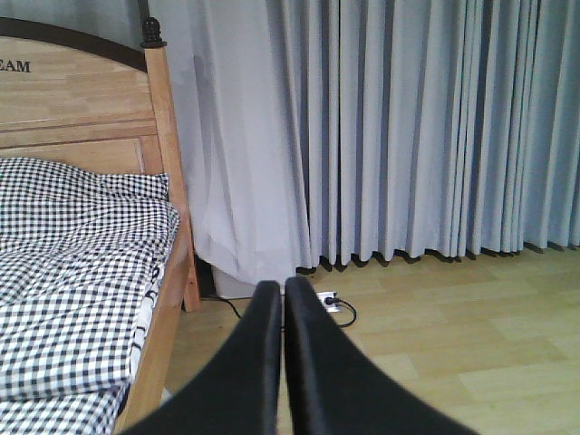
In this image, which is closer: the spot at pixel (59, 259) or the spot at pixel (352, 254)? The spot at pixel (59, 259), by the look of it.
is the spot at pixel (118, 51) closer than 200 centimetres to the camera Yes.
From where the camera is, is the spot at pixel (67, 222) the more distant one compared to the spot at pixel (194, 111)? No.
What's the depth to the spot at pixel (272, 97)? 171 centimetres, roughly.
